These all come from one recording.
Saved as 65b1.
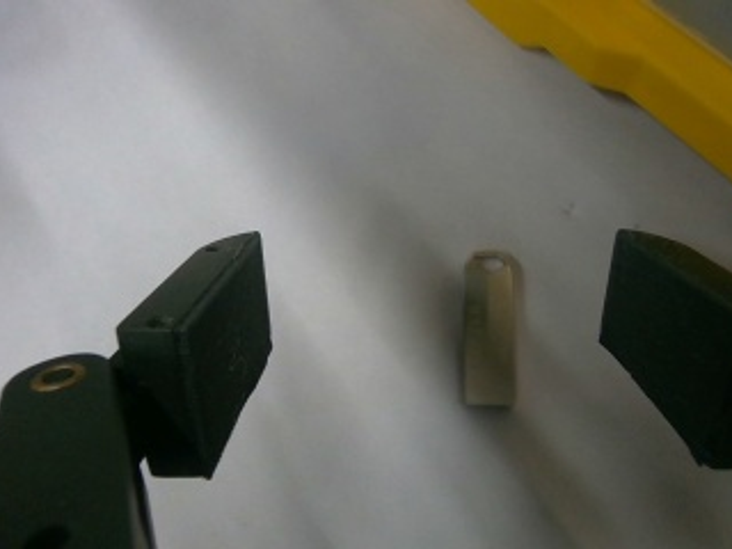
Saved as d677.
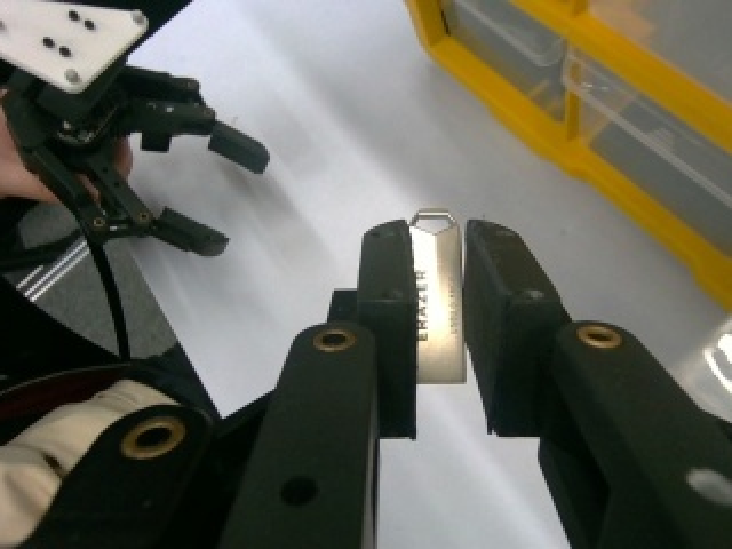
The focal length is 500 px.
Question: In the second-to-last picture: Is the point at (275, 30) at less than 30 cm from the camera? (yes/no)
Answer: Yes.

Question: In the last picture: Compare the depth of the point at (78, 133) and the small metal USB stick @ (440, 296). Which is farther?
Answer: The point at (78, 133).

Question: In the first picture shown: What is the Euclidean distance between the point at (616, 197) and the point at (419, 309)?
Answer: Approximately 6.0 cm.

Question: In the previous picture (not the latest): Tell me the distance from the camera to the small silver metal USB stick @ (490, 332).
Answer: Approximately 12.3 cm.

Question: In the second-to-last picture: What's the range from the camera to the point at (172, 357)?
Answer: Approximately 7.0 cm.

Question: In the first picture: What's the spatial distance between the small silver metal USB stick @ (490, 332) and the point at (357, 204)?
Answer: Approximately 5.1 cm.

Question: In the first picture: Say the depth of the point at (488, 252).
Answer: Approximately 12.8 cm.

